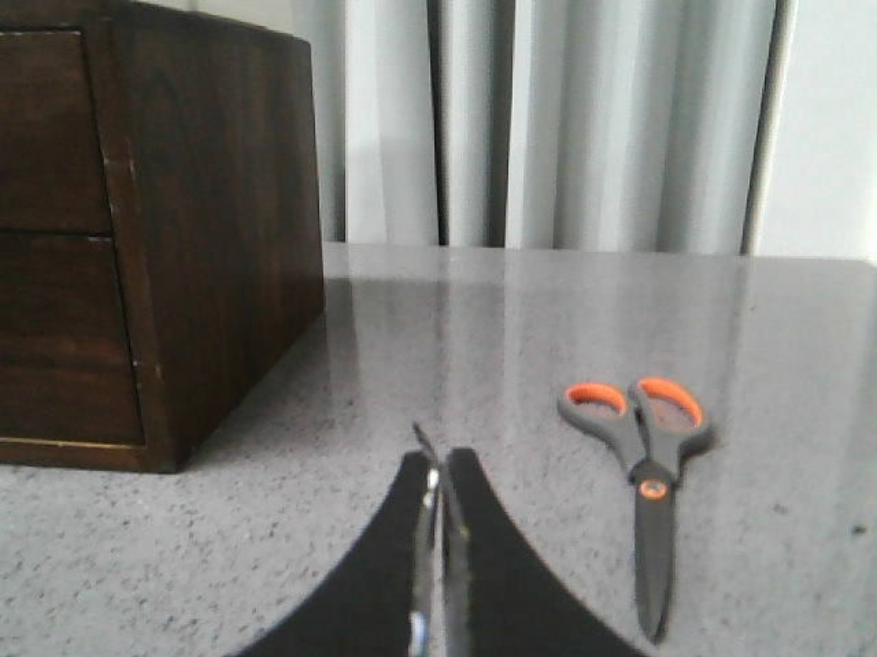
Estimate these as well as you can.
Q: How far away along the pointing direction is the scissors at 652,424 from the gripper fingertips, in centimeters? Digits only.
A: 20.2
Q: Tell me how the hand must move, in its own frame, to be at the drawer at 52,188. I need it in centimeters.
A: left 15.6, up 2.3 and forward 17.8
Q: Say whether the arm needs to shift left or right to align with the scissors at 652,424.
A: right
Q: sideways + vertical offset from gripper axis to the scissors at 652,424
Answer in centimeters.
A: right 10.9 and down 10.3
